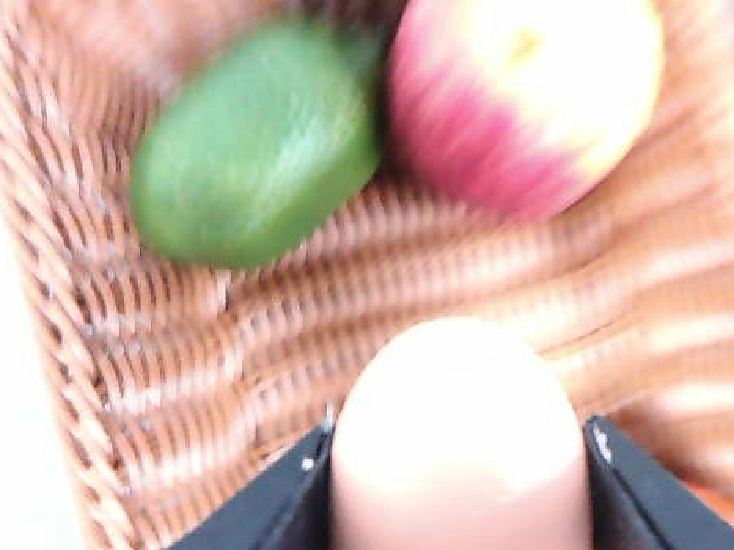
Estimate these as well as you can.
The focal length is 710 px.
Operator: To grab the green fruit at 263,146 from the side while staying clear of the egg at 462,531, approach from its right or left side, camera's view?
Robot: Left.
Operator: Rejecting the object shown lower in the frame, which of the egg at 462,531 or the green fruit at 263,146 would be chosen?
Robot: The green fruit.
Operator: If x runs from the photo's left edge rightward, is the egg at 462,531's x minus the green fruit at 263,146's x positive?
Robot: Yes.
